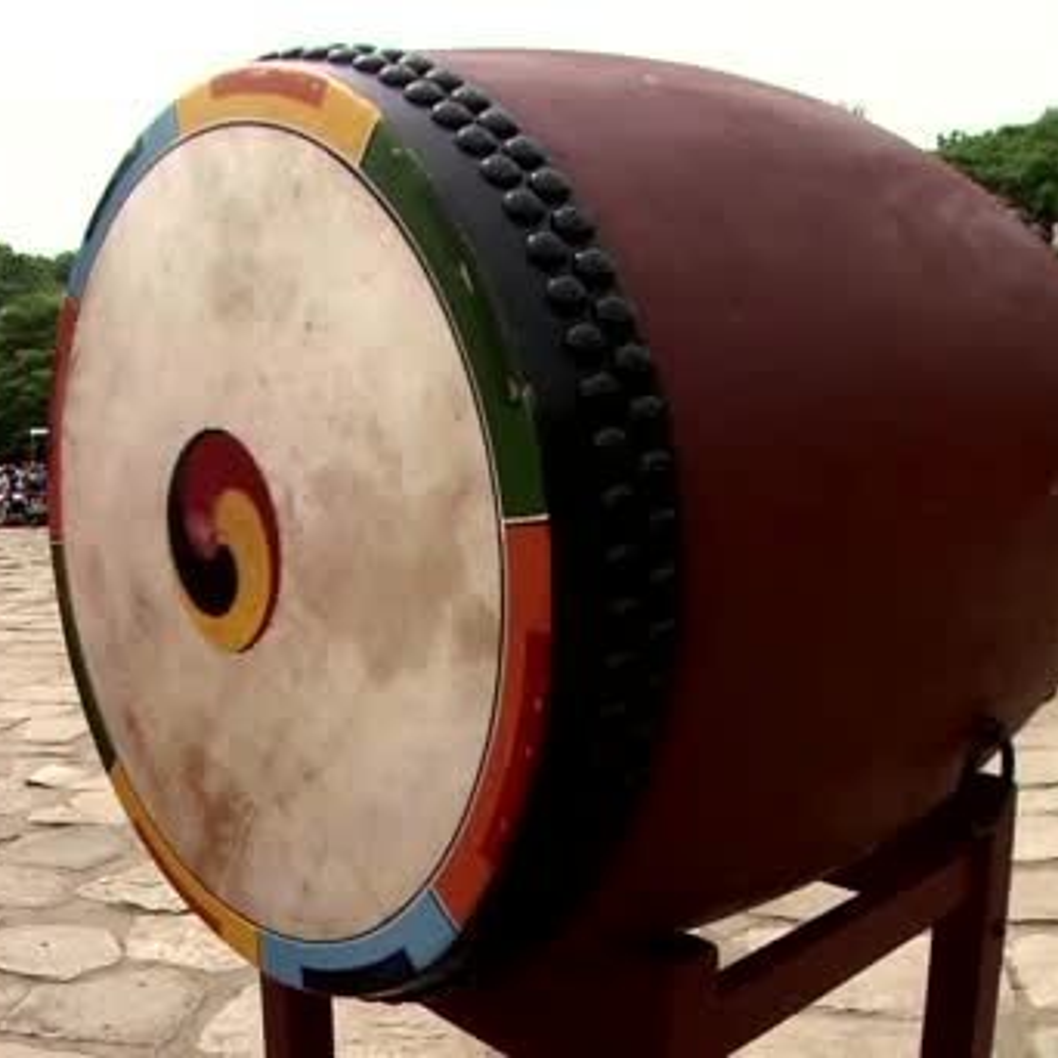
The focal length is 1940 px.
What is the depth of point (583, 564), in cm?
233.1
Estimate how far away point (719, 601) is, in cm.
245.0
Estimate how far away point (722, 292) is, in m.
2.490
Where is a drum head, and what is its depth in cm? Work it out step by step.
Position in the image: (295, 546)
Opposite edges: (227, 119), (357, 966)
Size in the image = sqrt((357 - 227)^2 + (966 - 119)^2) = 857 px
True size: about 119.8 cm
Distance = focal length * true size / size in the image = 1940 * 119.8 / 857 = 271.2 cm
